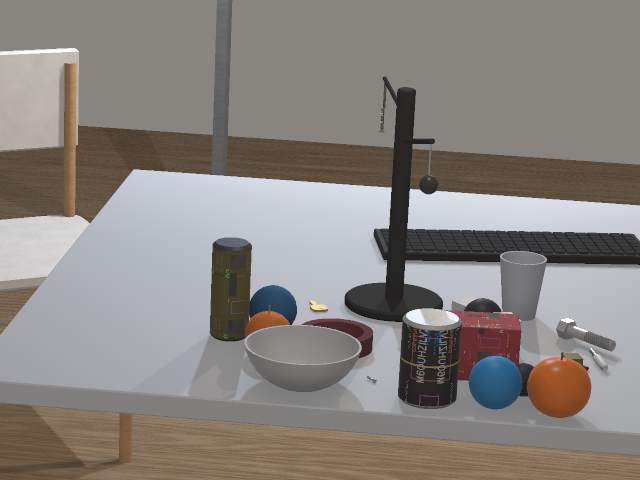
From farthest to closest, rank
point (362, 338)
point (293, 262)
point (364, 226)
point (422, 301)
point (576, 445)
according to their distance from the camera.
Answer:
point (364, 226) > point (293, 262) > point (422, 301) > point (362, 338) > point (576, 445)

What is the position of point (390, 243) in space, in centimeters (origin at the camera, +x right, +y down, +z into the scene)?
(10.1, 0.5, 267.0)

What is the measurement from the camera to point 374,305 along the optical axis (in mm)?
2661

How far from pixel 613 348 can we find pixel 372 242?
0.578 metres

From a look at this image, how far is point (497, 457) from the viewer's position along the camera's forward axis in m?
4.247

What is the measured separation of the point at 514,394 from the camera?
2.310 meters

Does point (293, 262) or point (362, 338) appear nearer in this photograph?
point (362, 338)

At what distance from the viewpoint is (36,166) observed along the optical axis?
6.541 m

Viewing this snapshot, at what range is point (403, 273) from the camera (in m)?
2.684

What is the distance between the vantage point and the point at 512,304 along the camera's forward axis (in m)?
2.662

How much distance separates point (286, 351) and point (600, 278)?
65.8cm

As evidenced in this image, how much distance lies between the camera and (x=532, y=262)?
269.3 cm

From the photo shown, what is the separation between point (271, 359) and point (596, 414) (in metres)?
0.423

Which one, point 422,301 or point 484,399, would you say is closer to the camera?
point 484,399

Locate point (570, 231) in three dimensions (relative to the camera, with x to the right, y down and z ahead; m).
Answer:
(0.420, -0.014, 3.127)

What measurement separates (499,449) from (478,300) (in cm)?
177.6

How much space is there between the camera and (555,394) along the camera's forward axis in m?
2.280
